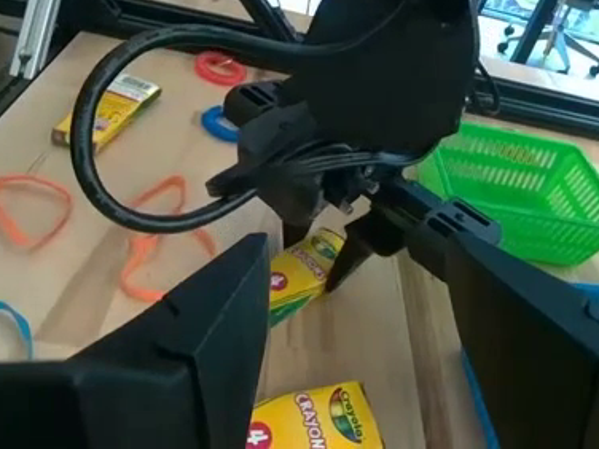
Query: To point the jaws dead-on at the yellow packet @ x=300, y=266, how much should they move horizontally and vertically in the gripper's frame?
Result: 0.9 inches to the left and 4.8 inches down
Query: Please estimate the fingertips' distance from the yellow crayon box @ x=321, y=417.
Result: 7.3 inches
Query: Along the viewing direction, how far away is the yellow packet @ x=300, y=266?
Result: 12.9 inches
